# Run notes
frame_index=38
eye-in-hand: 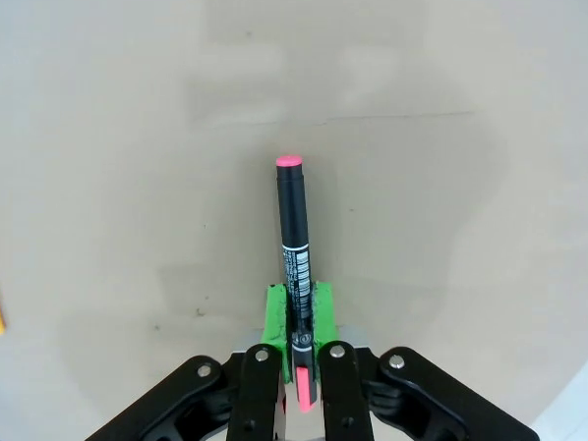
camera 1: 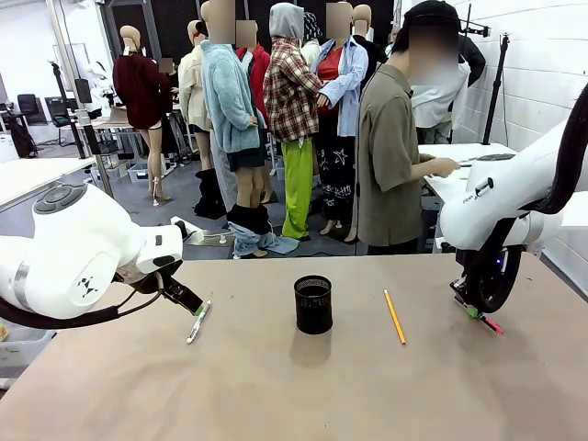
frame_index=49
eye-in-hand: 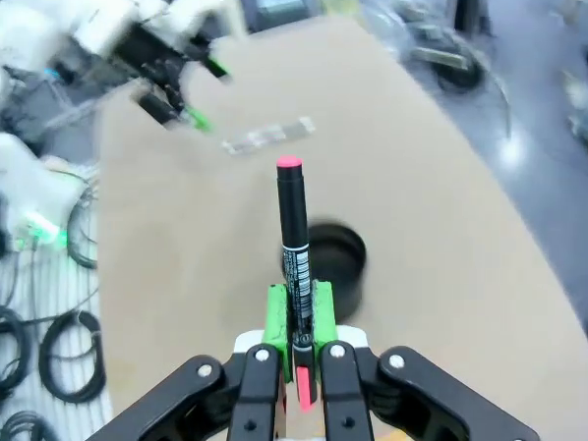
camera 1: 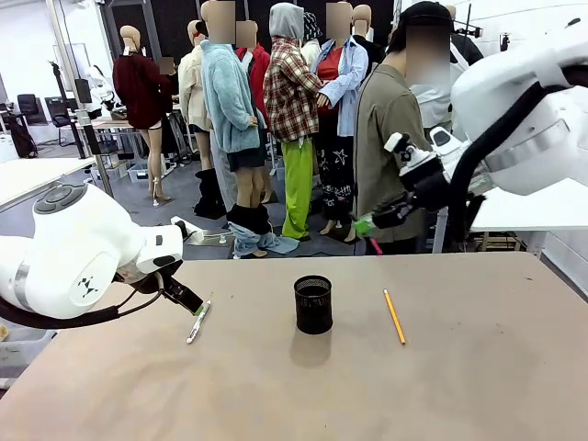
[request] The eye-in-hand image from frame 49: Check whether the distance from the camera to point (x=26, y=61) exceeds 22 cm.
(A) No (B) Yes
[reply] (B)
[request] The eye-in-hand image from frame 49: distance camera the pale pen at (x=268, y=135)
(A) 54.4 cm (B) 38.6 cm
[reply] (A)
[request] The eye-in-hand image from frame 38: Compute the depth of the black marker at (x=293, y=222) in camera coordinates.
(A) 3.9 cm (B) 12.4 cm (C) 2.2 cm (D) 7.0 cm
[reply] (B)
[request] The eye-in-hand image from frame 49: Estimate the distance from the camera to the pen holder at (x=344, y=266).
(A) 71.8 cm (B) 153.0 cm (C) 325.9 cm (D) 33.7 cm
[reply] (D)
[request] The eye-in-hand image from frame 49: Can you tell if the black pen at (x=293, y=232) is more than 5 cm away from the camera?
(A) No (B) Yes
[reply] (B)
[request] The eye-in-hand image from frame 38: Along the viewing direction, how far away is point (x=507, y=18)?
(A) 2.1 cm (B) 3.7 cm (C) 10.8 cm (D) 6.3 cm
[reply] (C)
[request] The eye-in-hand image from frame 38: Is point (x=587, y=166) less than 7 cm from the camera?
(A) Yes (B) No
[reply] (B)
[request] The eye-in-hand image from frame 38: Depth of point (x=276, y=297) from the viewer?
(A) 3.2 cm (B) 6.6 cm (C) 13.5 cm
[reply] (C)
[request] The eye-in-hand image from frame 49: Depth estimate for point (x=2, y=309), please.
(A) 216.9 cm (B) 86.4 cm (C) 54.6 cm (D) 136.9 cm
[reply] (C)
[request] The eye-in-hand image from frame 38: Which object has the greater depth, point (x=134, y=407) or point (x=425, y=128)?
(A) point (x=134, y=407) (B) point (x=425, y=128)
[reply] (B)
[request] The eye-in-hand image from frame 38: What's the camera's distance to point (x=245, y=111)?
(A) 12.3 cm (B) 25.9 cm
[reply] (A)
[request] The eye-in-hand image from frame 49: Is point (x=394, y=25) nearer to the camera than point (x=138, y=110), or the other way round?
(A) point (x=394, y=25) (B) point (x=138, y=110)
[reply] (B)
